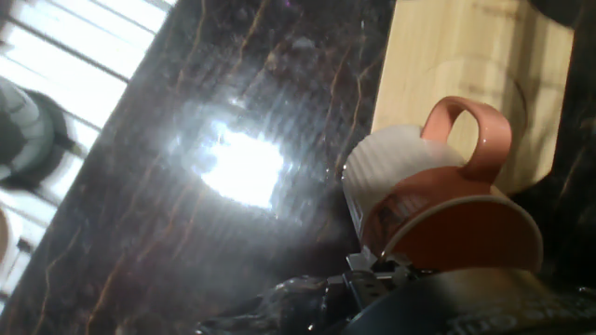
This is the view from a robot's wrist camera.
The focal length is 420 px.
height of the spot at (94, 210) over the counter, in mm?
0 mm.
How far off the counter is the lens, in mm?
344 mm.
